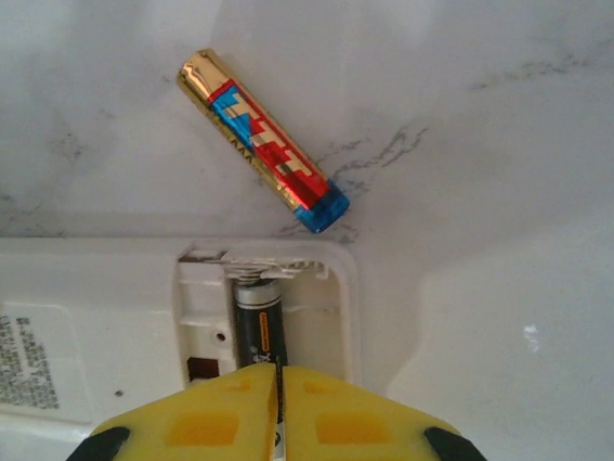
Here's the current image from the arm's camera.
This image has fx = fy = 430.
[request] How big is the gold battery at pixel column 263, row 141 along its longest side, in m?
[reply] Approximately 0.042m
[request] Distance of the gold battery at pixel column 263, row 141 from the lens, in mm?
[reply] Approximately 81mm
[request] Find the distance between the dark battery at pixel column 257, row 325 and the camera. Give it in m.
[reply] Approximately 0.087m
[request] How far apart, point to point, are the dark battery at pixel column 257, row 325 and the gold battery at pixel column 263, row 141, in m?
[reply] Approximately 0.037m
